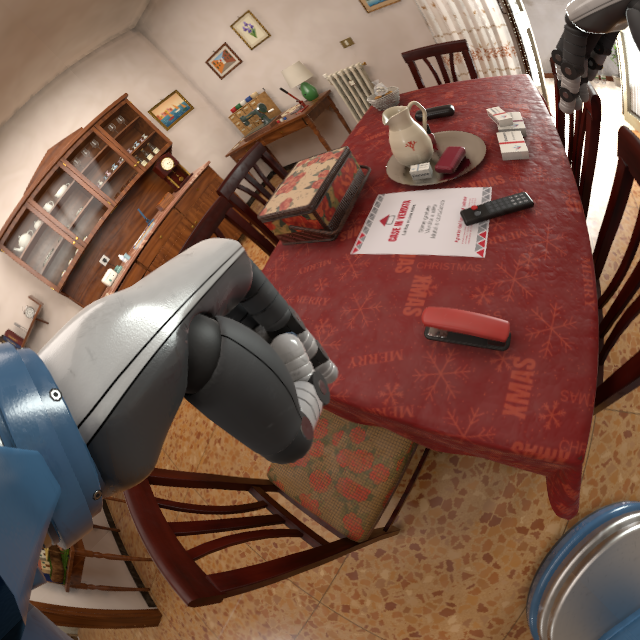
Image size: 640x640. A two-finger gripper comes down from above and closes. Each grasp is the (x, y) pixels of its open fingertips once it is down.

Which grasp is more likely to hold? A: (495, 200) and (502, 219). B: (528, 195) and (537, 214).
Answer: A

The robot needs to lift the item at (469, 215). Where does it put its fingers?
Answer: [[488, 200], [500, 222]]

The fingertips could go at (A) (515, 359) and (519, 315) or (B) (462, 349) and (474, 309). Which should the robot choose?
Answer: B

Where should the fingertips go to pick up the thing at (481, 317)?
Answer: [[464, 352], [468, 306]]

